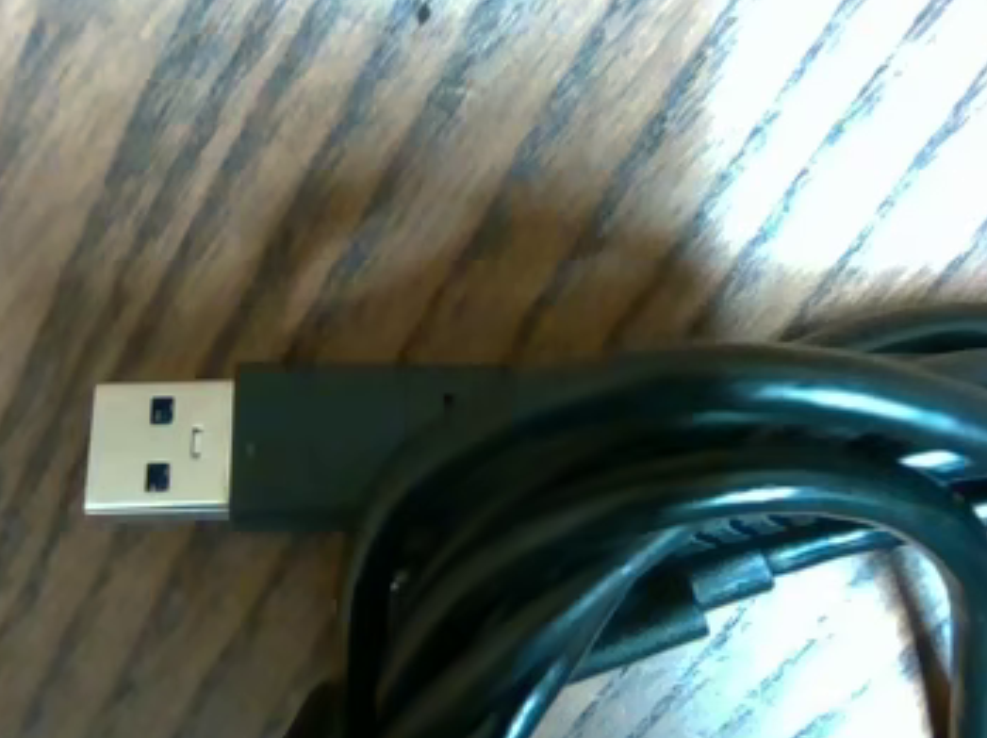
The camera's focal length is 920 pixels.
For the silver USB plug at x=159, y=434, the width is 1.3 cm.
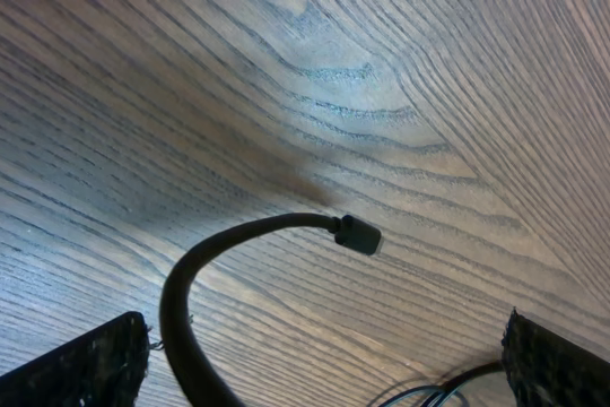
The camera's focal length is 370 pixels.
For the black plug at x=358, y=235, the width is 1.7 cm.
